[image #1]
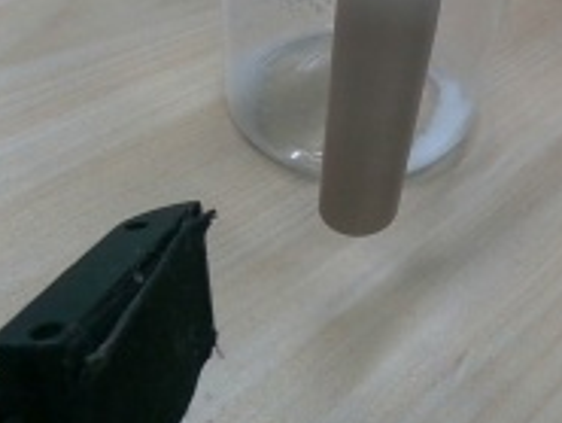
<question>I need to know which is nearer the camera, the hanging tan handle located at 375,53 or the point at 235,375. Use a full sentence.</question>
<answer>Between the hanging tan handle located at 375,53 and the point at 235,375, the lens is nearest to the hanging tan handle located at 375,53.</answer>
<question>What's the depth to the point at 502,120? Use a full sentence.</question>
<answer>In this image, the depth of the point at 502,120 is roughly 20.6 cm.</answer>
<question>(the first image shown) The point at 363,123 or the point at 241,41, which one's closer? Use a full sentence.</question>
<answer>The nearer to the camera, of the point at 241,41 and the point at 363,123, is the point at 363,123.</answer>
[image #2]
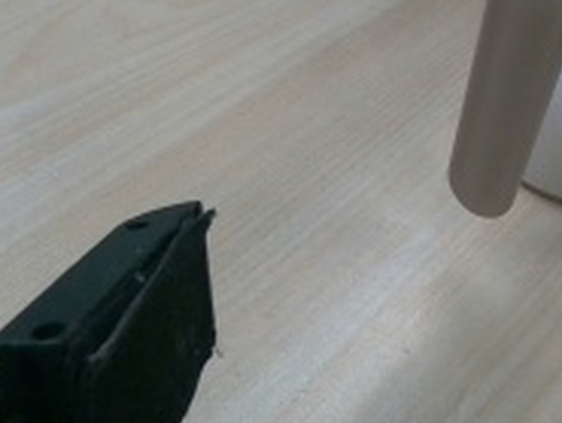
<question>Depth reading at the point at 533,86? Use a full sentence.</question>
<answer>The point at 533,86 appears at a camera distance of 11.9 cm.</answer>
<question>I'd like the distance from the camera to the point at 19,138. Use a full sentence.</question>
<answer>Looking through the camera, the point at 19,138 is about 20.0 cm away.</answer>
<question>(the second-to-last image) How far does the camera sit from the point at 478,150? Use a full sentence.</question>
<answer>The z-distance from the camera to the point at 478,150 is 19.7 cm.</answer>
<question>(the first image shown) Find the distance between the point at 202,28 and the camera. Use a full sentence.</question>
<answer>Measured from the camera, the point at 202,28 is 23.0 cm away.</answer>
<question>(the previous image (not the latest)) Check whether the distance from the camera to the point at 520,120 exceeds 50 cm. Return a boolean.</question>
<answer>False</answer>
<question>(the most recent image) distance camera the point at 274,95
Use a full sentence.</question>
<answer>The point at 274,95 has a depth from the camera of 20.9 cm.</answer>
